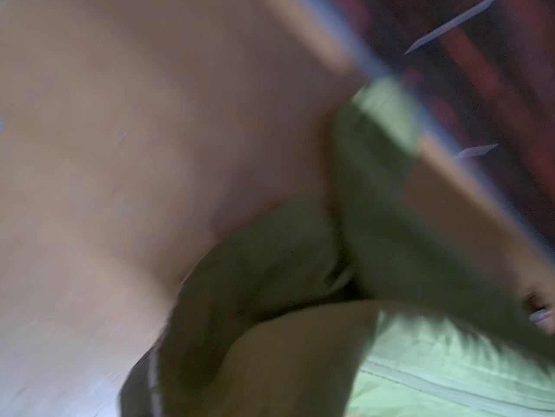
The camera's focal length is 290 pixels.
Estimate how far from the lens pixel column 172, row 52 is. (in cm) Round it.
roughly 30 cm

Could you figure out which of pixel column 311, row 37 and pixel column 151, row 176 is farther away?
pixel column 311, row 37

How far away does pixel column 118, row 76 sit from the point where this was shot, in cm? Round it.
roughly 28 cm

